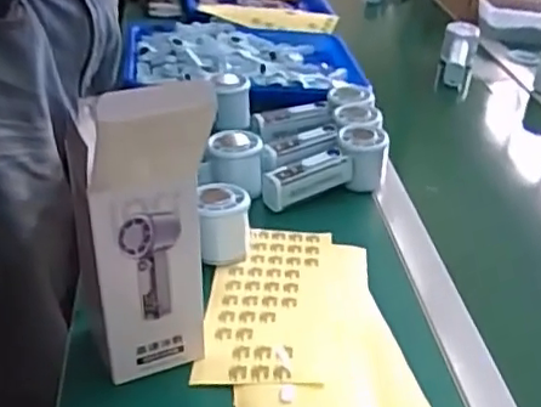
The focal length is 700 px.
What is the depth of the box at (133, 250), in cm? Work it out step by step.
Edge pixels: (140, 88), (140, 379)
Physical span ≈ 20.2 cm
Span in pixels = 379 − 88 = 291 px
Distance = focal length × physical span ÷ span in pixels = 700 × 20.2 ÷ 291 = 48.6 cm
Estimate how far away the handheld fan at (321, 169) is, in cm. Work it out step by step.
Edge pixels: (262, 179), (388, 152)
Physical span ≈ 14.4 cm
Span in pixels = √((388 − 262)² + (179 − 152)²) = 129 px
Distance = focal length × physical span ÷ span in pixels = 700 × 14.4 ÷ 129 = 78.1 cm
